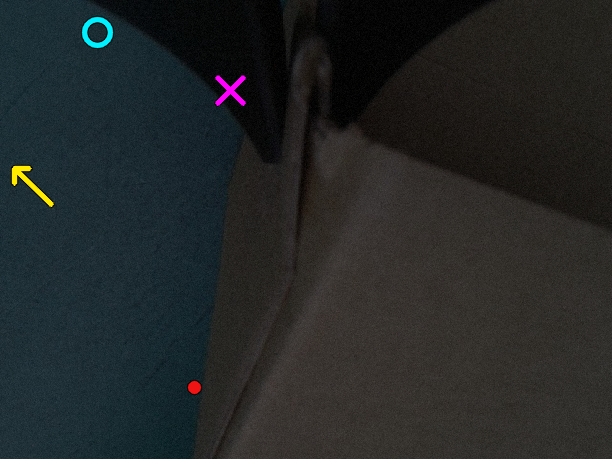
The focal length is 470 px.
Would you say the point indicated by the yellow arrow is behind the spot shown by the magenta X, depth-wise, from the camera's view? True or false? True
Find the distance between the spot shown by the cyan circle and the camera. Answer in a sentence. From where the picture was taken, the spot shown by the cyan circle is about 22.3 cm away.
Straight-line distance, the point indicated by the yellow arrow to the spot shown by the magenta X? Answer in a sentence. distance from the point indicated by the yellow arrow to the spot shown by the magenta X is roughly 20.6 cm
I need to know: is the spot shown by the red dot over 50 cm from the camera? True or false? False
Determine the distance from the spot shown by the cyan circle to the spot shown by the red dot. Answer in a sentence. distance from the spot shown by the cyan circle to the spot shown by the red dot is roughly 20.8 cm
